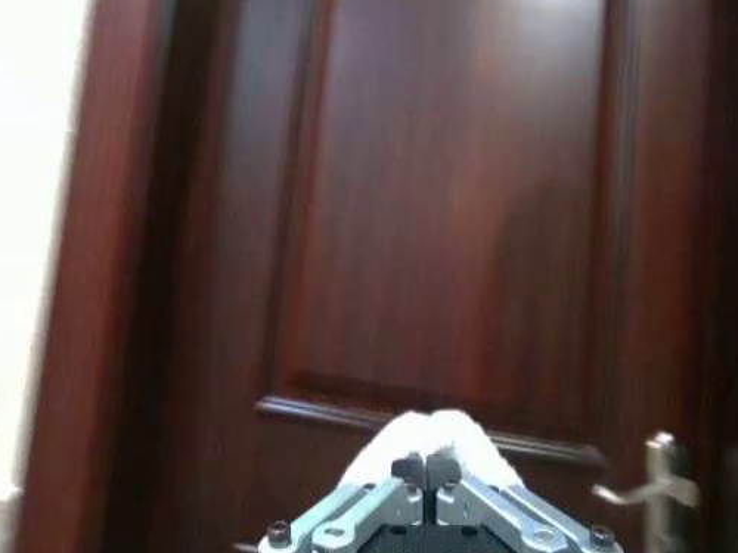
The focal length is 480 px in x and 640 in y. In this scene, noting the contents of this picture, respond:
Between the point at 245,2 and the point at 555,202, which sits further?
the point at 245,2

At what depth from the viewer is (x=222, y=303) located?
0.644 m

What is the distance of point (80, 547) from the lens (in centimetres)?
50.0

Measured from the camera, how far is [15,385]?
546 millimetres

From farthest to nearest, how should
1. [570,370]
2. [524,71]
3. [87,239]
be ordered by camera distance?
[524,71] > [570,370] > [87,239]

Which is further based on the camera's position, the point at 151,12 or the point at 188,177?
the point at 188,177

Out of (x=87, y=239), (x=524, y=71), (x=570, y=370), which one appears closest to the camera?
(x=87, y=239)

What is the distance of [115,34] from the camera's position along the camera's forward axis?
568mm

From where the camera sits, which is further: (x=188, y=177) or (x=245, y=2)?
(x=245, y=2)

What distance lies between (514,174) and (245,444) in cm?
43.8

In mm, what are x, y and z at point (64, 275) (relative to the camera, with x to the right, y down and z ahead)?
(-328, 0, 541)

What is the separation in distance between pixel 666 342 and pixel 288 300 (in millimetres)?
486

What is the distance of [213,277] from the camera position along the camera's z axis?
650mm

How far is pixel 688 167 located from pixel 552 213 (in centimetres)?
18.3

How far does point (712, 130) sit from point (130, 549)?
0.813m

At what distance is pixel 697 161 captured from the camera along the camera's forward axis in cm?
61.0

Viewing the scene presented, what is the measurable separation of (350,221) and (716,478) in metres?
0.514

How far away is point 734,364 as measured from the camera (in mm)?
550

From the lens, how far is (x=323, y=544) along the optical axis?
0.125 m

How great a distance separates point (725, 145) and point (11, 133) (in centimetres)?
87.6

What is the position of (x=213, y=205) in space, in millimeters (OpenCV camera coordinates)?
(-207, -70, 663)

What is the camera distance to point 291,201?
0.655 meters

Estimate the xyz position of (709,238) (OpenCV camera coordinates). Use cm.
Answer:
(43.8, -3.7, 59.4)
